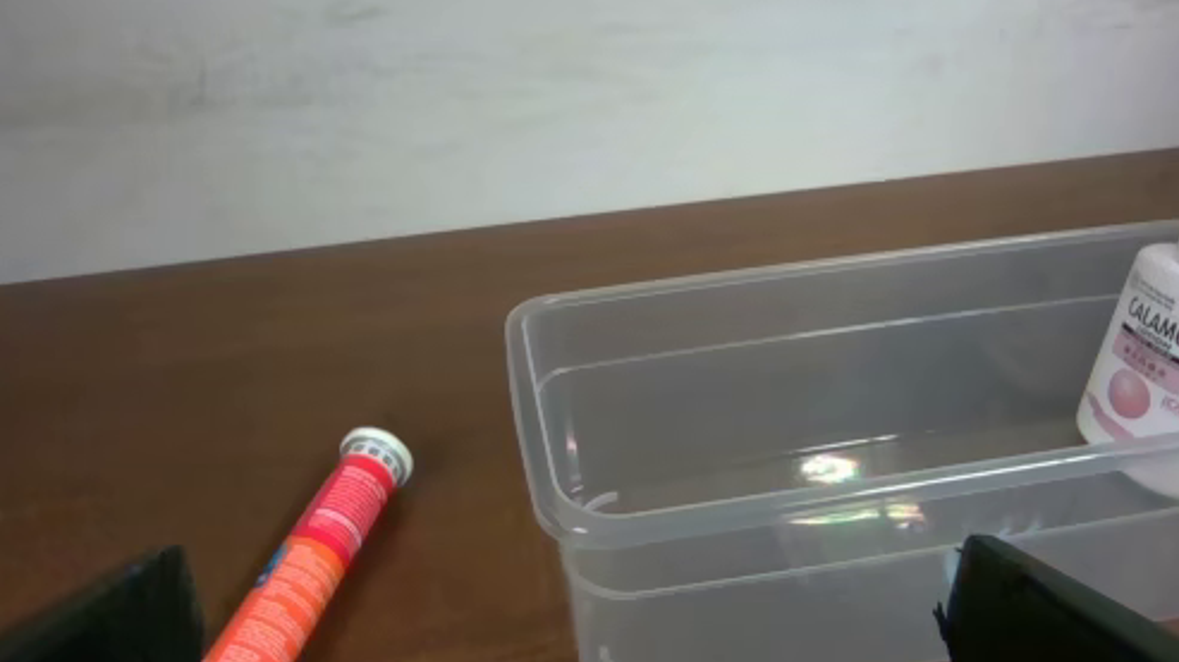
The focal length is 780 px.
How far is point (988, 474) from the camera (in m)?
0.222
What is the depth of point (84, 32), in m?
0.526
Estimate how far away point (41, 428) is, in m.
0.425
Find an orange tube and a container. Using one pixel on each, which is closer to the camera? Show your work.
Orange tube: at (257, 648), depth ~ 26.4 cm
Container: at (795, 421), depth ~ 36.1 cm
Comparison: 26.4 < 36.1
Answer: orange tube
